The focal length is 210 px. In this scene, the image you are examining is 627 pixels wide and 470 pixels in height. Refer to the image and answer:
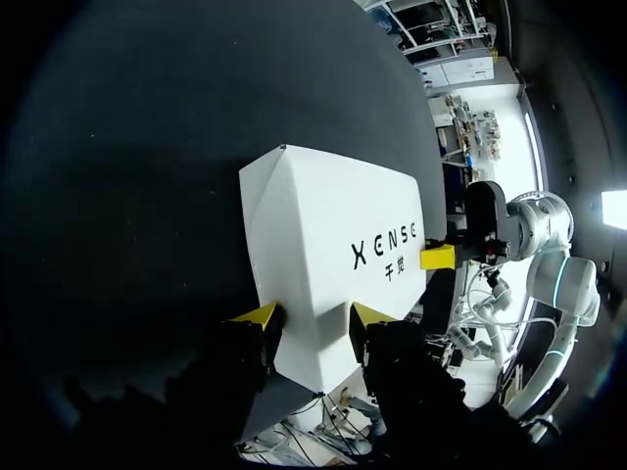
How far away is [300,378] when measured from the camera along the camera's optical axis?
10.2 centimetres

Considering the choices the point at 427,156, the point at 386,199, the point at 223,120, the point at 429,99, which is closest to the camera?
the point at 223,120

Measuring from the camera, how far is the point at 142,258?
7.6 cm

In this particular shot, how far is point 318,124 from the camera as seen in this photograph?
0.163 m

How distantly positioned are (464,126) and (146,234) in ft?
17.096

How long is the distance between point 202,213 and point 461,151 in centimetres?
465.4

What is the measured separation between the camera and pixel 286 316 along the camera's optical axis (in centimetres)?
10.2

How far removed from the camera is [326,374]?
0.309 feet

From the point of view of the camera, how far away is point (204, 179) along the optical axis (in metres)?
0.100

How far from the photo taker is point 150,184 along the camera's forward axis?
7.8 centimetres

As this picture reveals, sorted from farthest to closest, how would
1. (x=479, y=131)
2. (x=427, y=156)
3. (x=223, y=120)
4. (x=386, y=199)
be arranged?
(x=479, y=131) > (x=427, y=156) > (x=386, y=199) > (x=223, y=120)

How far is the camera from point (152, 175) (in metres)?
0.079

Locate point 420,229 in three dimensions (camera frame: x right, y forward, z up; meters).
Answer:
(0.119, 0.212, 0.001)

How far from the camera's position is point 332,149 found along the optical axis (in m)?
0.176

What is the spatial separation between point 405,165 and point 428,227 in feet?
0.572

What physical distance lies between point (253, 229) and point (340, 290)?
0.057 meters

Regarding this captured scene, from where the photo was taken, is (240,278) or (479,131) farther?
(479,131)

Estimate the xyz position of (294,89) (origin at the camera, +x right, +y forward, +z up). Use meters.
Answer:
(-0.017, 0.143, 0.117)

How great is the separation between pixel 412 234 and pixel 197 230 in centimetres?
18.5

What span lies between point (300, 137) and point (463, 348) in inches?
74.89

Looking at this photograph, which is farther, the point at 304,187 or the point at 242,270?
the point at 242,270

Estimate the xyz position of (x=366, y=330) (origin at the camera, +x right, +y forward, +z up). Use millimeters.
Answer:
(22, 78, -42)

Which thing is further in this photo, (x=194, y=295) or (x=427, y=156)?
(x=427, y=156)
